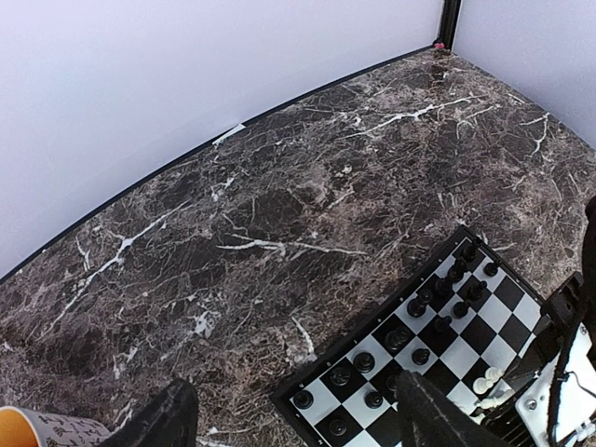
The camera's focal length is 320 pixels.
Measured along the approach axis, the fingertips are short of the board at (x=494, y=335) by 5.2 inches.
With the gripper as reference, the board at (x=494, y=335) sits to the right.
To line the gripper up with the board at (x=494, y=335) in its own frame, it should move 7.9 inches to the right and 4.7 inches down.
